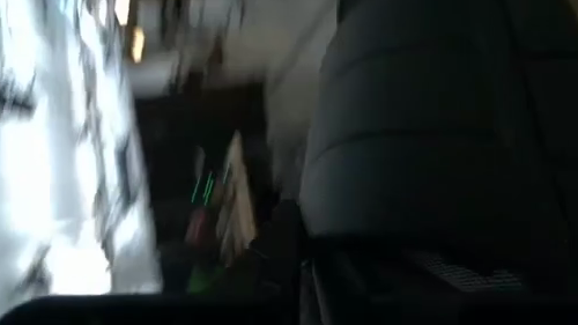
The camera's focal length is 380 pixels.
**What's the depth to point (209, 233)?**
approx. 3.17 meters

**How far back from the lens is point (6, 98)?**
approx. 2.35 meters

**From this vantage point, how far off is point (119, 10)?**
approx. 3.18 meters

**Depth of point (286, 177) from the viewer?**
approx. 2.51 meters

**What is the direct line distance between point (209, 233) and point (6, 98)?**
approx. 1.76 meters

